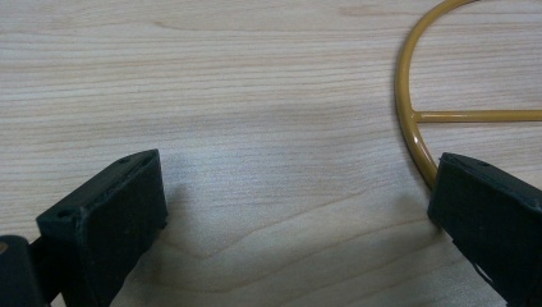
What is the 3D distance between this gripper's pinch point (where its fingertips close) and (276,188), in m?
0.02

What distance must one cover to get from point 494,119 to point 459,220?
10.2 cm

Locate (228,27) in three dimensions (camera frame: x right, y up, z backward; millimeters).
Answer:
(-26, 75, -165)

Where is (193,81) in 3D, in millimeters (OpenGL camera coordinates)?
(-42, 40, -151)

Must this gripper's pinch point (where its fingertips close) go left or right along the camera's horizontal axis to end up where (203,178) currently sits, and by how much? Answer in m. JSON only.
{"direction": "left", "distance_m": 0.042}

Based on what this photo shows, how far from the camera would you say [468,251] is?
0.270 ft

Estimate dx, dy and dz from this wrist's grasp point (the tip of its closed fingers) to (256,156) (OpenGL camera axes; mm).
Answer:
(-17, 6, -26)

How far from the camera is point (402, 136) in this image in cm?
14.9

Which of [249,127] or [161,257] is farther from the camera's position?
[249,127]

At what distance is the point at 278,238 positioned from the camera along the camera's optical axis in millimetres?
127

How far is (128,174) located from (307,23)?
0.14 metres

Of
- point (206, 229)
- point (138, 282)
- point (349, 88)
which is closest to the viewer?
point (138, 282)

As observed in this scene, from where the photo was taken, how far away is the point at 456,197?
0.09 metres

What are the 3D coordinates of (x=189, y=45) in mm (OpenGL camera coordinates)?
(-47, 62, -159)

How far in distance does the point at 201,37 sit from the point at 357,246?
141 mm

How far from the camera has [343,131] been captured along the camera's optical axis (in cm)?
14.7

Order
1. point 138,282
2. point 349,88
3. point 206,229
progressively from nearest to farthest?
1. point 138,282
2. point 206,229
3. point 349,88

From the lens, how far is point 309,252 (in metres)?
0.13

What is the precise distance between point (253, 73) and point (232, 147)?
46 millimetres

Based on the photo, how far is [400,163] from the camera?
0.14m

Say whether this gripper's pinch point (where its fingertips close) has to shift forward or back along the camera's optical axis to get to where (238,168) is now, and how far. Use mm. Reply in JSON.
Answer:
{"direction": "forward", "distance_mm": 24}

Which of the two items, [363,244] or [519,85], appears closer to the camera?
[363,244]

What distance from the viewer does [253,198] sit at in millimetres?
133

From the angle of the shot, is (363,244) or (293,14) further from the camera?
(293,14)

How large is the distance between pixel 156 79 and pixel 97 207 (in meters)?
0.11

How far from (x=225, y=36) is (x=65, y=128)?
9.8 cm

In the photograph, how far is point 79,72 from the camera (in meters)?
0.15
